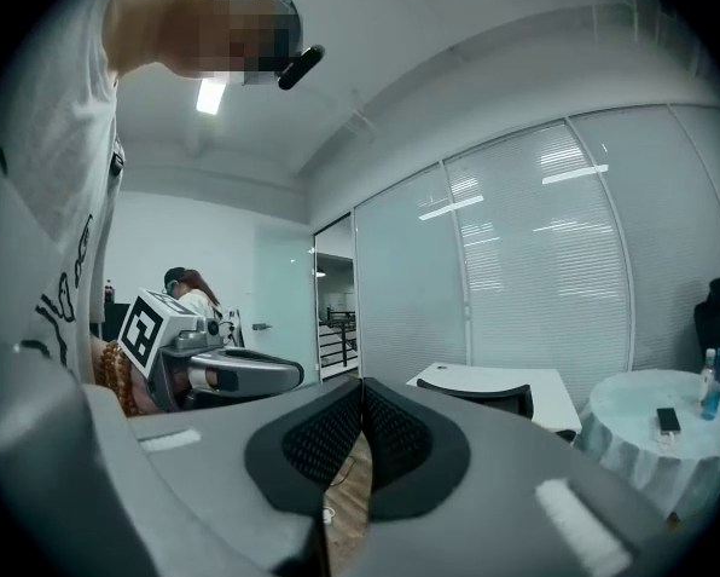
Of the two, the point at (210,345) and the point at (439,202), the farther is the point at (439,202).
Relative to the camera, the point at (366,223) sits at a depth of 2.03 m.
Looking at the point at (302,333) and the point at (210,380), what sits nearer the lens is the point at (210,380).
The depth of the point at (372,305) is 1.91 m.
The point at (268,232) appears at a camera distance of 2.41 m.
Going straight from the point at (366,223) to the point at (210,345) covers 2.05 m.
